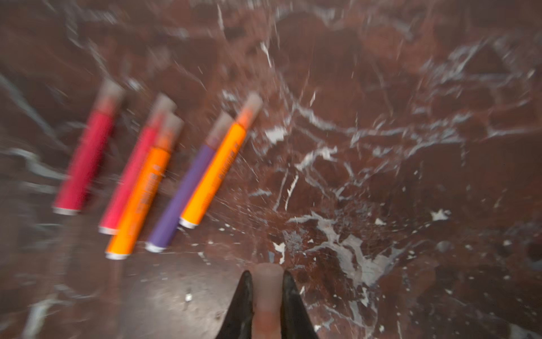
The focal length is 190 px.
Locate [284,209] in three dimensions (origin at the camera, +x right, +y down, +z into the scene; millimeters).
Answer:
(19, 33, 175)

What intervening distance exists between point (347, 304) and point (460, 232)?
0.11 m

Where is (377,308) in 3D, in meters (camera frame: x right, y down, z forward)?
(0.091, 0.102, 0.151)

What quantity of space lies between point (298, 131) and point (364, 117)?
0.216 feet

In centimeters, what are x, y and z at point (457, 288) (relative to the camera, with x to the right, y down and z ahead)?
(15.3, 8.6, 15.0)

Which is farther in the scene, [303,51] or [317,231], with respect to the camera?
[303,51]

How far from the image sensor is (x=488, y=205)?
6.35 inches

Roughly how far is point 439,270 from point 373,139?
0.372ft

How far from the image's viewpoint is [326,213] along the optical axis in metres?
0.17

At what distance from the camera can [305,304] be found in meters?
0.16

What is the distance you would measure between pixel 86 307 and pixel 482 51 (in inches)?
17.43

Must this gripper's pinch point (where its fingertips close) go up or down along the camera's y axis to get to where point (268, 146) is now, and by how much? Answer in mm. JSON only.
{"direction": "up", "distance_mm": 73}

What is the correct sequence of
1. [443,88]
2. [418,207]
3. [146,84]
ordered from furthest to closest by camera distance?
[146,84], [443,88], [418,207]

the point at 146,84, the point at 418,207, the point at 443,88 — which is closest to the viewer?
the point at 418,207

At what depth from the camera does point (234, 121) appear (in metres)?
0.19

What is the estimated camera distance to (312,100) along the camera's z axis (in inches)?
7.75

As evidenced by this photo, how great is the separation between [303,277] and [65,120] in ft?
0.98

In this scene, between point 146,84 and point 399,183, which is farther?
point 146,84

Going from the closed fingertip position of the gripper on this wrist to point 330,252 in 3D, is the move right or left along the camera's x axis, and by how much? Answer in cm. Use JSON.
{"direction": "right", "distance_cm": 5.8}

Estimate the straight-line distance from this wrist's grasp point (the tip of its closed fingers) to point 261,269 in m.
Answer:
0.01

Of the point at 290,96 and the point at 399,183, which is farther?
the point at 290,96

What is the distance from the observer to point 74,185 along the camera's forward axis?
0.604 ft

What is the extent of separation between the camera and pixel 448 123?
0.18 metres

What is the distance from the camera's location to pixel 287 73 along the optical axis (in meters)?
0.21

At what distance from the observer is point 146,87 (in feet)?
0.71

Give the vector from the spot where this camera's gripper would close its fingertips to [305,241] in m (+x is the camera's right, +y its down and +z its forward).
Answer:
(0.037, 0.007, 0.073)

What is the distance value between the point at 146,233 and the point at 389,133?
0.25m
